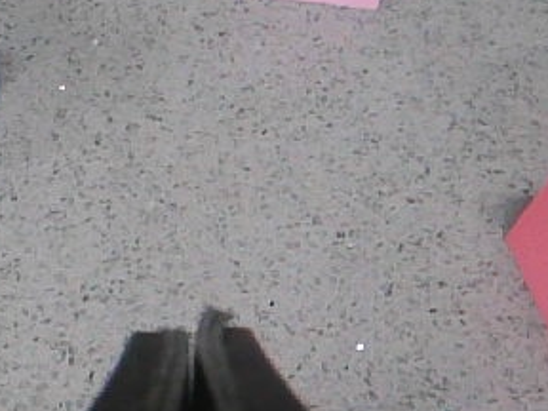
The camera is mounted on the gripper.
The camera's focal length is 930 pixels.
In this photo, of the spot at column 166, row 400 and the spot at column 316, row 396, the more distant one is the spot at column 316, row 396.
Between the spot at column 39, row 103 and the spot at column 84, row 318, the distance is 8.9cm.
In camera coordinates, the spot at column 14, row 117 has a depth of 33.8cm.
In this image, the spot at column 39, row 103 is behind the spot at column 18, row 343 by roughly 4.9cm.
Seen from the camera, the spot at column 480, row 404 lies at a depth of 31.2cm.
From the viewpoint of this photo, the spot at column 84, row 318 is 30.2cm away.
